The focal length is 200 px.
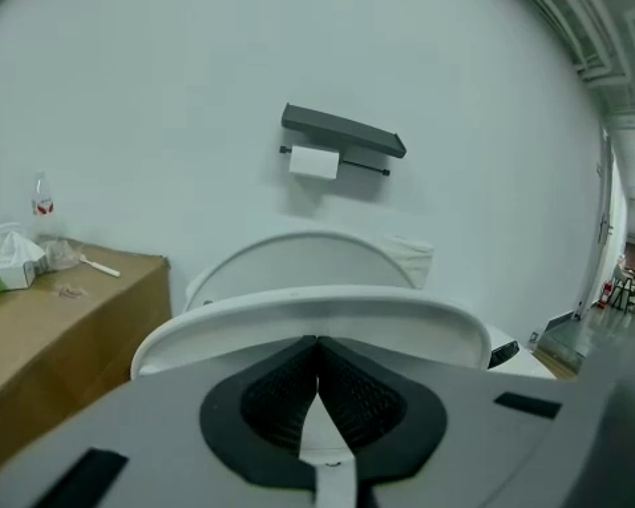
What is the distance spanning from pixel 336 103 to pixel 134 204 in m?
0.59

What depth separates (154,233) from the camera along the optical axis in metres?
0.45

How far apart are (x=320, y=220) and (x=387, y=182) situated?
20.8 centimetres

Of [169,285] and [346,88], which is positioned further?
[169,285]

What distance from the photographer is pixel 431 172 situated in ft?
1.69

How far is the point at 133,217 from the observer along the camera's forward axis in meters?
0.42

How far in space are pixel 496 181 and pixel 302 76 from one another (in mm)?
733

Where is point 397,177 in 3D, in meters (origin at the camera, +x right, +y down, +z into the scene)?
(0.222, -0.207, 0.505)

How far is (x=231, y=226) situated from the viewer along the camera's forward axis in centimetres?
47.7

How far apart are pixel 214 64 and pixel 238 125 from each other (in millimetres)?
188

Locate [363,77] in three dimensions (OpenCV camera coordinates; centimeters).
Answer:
(12.3, -45.6, 40.6)

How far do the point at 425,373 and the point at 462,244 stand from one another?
70.6 cm

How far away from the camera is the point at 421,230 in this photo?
0.56 metres

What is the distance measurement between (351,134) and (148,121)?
51.7cm

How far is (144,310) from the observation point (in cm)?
37.0

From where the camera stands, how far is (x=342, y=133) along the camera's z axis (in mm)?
370

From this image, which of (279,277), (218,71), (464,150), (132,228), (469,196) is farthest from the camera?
(469,196)

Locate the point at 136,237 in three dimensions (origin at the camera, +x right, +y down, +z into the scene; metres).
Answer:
(-0.500, -0.036, 0.439)

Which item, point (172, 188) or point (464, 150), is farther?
point (464, 150)

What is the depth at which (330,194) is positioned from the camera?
49.3cm

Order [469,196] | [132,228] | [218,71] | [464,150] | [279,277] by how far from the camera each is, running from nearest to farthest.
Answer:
[279,277] < [218,71] < [132,228] < [464,150] < [469,196]

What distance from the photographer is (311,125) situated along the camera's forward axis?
0.36m
